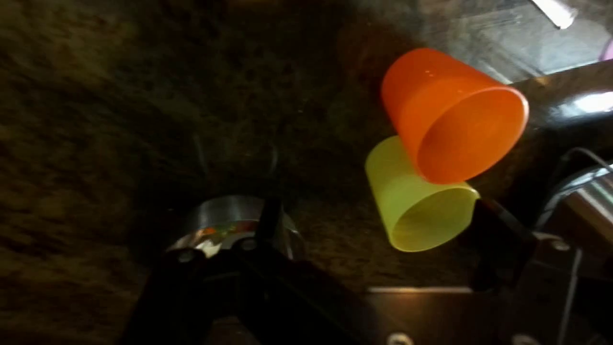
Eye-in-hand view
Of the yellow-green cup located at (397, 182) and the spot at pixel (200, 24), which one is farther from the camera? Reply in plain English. In this photo, of the spot at pixel (200, 24) and the yellow-green cup located at (397, 182), the more distant one is the yellow-green cup located at (397, 182).
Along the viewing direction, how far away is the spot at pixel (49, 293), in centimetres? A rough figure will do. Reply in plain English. In camera coordinates, the spot at pixel (49, 293) has a depth of 35 cm.
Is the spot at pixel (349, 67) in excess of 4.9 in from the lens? Yes
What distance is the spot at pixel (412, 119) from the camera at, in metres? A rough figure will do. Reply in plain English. From where the picture was taken, the spot at pixel (412, 119) is about 0.23 m away.
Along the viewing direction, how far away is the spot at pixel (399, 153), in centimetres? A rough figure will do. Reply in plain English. The spot at pixel (399, 153) has a depth from the camera of 30 cm.
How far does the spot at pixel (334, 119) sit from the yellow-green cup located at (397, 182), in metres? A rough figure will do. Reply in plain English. The distance separating the yellow-green cup located at (397, 182) and the spot at pixel (334, 119) is roughly 0.07 m.
